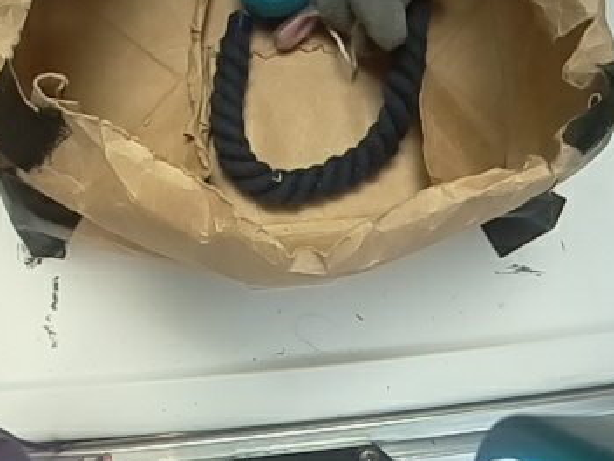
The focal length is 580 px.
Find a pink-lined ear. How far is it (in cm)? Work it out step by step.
Pixel: (299, 25)
Endpoints: (276, 48), (316, 8)
Span in the image = √((316 - 276)² + (48 - 8)²) = 57 px
Real span ≈ 2.7 cm
Depth = focal length × real span / span in the image = 580 × 2.7 / 57 = 27.5 cm
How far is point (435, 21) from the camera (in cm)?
29.9
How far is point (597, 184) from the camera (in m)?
0.291
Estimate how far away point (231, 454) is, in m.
0.282
